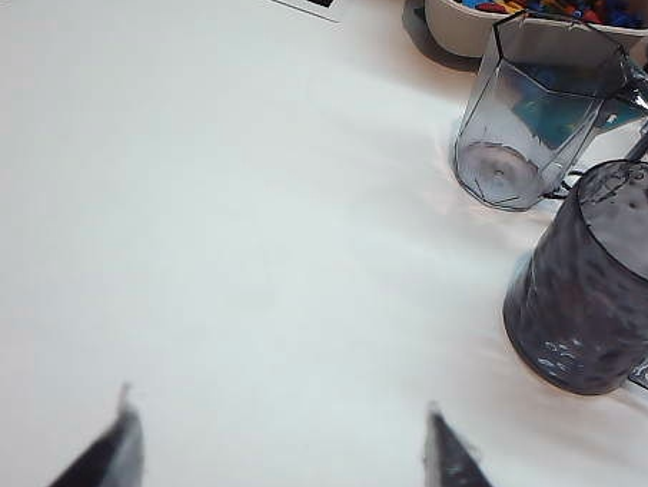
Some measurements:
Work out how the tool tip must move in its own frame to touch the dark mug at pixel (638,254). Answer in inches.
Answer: Move 6.3in right, 5.3in down and 8.2in forward.
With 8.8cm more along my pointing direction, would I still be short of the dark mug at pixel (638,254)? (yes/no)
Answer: yes
